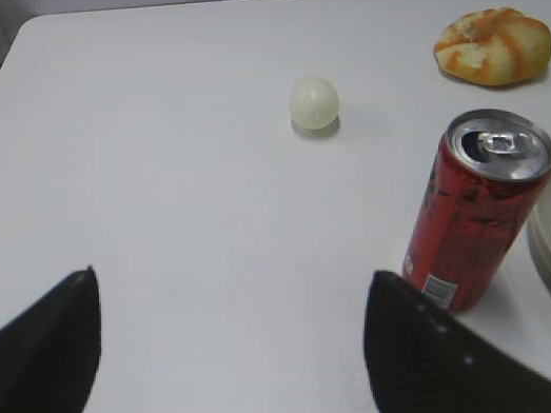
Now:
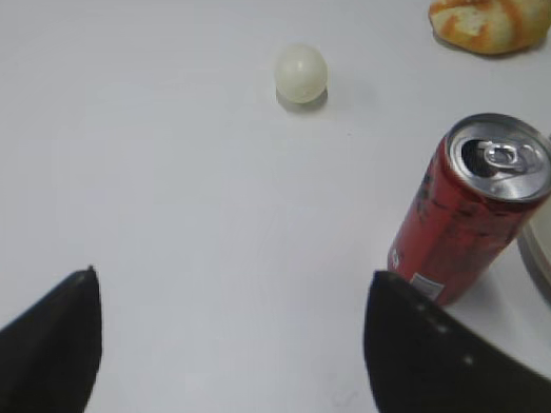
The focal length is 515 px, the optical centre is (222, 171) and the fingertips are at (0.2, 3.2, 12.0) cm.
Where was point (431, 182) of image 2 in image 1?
[436, 176]
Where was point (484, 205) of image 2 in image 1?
[485, 188]
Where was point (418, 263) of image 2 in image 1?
[430, 263]
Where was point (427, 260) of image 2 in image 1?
[438, 258]
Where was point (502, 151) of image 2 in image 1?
[499, 140]
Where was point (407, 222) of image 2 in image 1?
[418, 224]
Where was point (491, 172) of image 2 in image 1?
[490, 158]
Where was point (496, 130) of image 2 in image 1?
[494, 124]
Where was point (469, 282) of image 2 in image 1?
[482, 284]
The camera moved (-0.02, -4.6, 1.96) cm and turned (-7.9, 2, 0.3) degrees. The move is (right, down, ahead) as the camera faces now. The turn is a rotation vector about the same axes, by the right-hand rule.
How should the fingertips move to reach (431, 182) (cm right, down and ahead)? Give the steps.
Match in image 1: (436, 176)
Lens distortion: small
Corrected for the turn = (436, 176) rotated by (7.9, -2, -0.3) degrees = (417, 104)
Parallax in y = 104 - 182 = -78 px
Pixels from centre = 104 - 171 = -67 px
Depth = (focal length * move down - pixels from centre * move ahead) / parallax = (515 * (-4.6) - (-67) * 1.96) / (-78) = (-2369 - (-131.32)) / (-78) = -2237.68 / (-78) = 28.7 cm
Right of the camera = (x - centre x) * depth / focal length = (431 - 222) * 28.7 / 515 = 11.6 cm
Down from the camera = (y - centre y) * depth / focal length = (182 - 171) * 28.7 / 515 = 0.6 cm
Offset = (right, down, depth) - fingertips = (11.6, 0.6, 28.7) - (0.2, 3.2, 12.0) = (11.4, -2.6, 16.7) cm
Between the fingers? no
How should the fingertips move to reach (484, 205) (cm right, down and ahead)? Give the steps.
Match in image 1: (485, 188)
Lens distortion: small
Corrected for the turn = (485, 188) rotated by (7.9, -2, -0.3) degrees = (464, 116)
Parallax in y = 116 - 205 = -89 px
Pixels from centre = 116 - 171 = -55 px
Depth = (focal length * move down - pixels from centre * move ahead) / parallax = (515 * (-4.6) - (-55) * 1.96) / (-89) = (-2369 - (-107.8)) / (-89) = -2261.2 / (-89) = 25.4 cm
Right of the camera = (x - centre x) * depth / focal length = (484 - 222) * 25.4 / 515 = 12.9 cm
Down from the camera = (y - centre y) * depth / focal length = (205 - 171) * 25.4 / 515 = 1.7 cm
Offset = (right, down, depth) - fingertips = (12.9, 1.7, 25.4) - (0.2, 3.2, 12.0) = (12.7, -1.5, 13.4) cm
Between the fingers? no
